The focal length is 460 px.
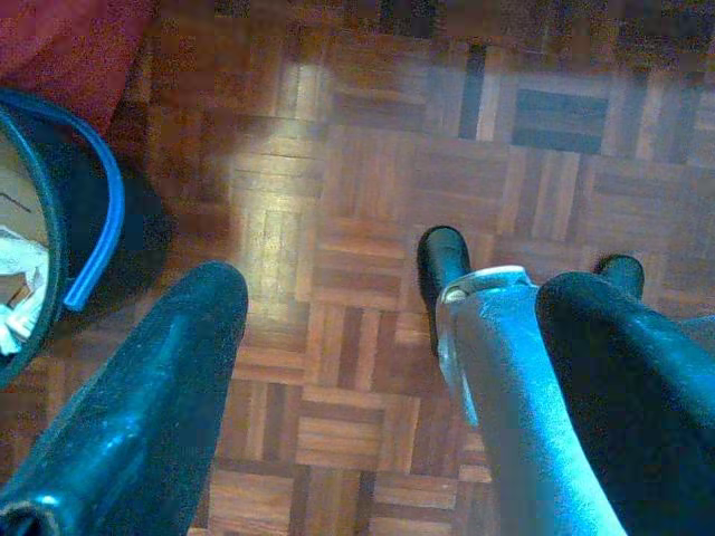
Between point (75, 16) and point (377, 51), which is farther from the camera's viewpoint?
point (377, 51)

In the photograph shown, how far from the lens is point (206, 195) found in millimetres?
633

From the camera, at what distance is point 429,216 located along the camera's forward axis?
63.4 centimetres

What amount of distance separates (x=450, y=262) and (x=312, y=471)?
387 millimetres

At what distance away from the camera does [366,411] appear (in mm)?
673

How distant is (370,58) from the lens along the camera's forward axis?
0.608 metres

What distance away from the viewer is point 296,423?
677 mm

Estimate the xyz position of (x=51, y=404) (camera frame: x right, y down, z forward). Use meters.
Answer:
(-0.470, 0.209, 0.681)

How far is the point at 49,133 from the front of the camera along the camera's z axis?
1.261 ft

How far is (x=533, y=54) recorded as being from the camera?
0.608 m

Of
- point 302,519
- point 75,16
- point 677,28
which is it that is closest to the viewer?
point 75,16

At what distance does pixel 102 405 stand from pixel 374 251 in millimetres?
588

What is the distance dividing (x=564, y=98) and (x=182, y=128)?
1.736 feet

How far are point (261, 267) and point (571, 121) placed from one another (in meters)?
0.479

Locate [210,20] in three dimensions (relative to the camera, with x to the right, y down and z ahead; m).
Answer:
(-0.201, -0.333, 0.600)

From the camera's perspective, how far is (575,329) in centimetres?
8.6

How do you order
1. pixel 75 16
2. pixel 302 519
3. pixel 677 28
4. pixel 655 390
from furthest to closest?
pixel 302 519 → pixel 677 28 → pixel 75 16 → pixel 655 390

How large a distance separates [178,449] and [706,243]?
77.2cm

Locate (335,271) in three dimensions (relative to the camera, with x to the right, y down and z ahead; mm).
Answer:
(-35, 6, 645)

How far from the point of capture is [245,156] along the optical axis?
2.056ft

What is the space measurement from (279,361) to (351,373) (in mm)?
107

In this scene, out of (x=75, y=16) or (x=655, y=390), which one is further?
(x=75, y=16)
